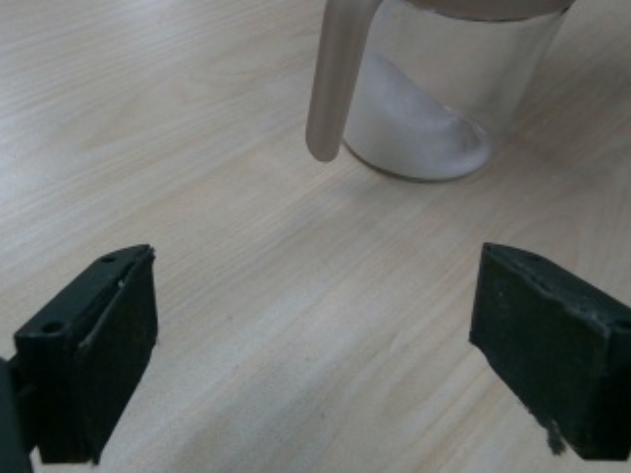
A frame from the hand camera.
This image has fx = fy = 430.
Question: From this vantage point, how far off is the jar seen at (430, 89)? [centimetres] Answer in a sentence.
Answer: The jar seen at (430, 89) lies at roughly 17.0 centimetres from the camera.

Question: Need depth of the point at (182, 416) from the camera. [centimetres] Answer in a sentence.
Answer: Seen from the camera, the point at (182, 416) lies at a depth of 12.8 centimetres.

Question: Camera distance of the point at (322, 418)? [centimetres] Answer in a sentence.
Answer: The distance between the lens and the point at (322, 418) is 13.3 centimetres.

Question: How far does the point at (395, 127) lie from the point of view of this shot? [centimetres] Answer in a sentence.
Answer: The point at (395, 127) sits 18.6 centimetres from the camera.

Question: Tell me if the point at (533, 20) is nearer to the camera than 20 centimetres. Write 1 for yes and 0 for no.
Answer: 1

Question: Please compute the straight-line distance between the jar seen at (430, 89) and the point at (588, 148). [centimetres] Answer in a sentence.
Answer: The 3D distance between the jar seen at (430, 89) and the point at (588, 148) comes to 11.6 centimetres.

